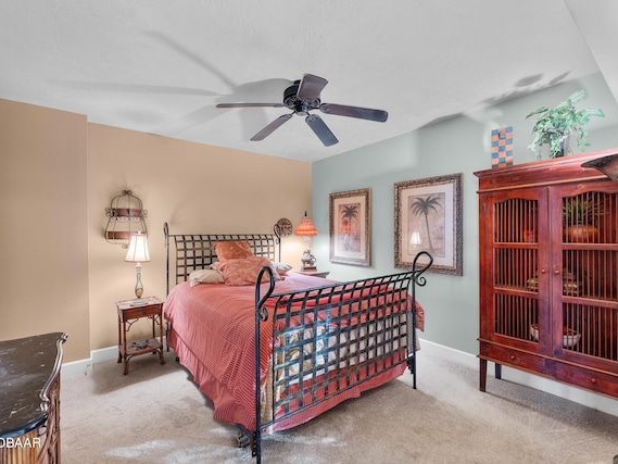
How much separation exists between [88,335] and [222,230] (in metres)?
2.01

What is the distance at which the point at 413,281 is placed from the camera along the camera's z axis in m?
2.94

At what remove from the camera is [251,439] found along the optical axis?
1940 mm

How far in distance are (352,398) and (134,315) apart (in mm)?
2382

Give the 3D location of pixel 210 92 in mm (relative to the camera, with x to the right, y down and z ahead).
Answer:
(-905, -1267, 2692)

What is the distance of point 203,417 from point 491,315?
261 centimetres

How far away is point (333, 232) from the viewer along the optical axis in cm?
504

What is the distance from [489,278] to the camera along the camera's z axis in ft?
9.02

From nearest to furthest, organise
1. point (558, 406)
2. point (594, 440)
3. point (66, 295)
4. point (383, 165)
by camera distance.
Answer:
point (594, 440), point (558, 406), point (66, 295), point (383, 165)

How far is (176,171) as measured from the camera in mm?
3967

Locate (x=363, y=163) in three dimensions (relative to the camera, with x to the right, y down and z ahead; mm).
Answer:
(813, -1037, 4548)

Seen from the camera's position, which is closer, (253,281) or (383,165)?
(253,281)

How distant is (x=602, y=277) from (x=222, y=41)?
3.19 metres

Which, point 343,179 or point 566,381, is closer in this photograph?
point 566,381

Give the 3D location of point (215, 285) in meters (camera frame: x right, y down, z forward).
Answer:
(-1.05, 0.60, 3.32)

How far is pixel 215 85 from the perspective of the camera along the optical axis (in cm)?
255

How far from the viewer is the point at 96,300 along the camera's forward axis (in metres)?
3.39

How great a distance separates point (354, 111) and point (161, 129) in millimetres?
2564

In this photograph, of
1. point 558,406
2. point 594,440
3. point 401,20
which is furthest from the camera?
point 558,406

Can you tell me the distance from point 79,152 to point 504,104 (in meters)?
4.45

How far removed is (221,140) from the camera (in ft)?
13.4

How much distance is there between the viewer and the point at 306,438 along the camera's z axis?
2155 mm

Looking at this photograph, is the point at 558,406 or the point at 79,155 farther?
the point at 79,155
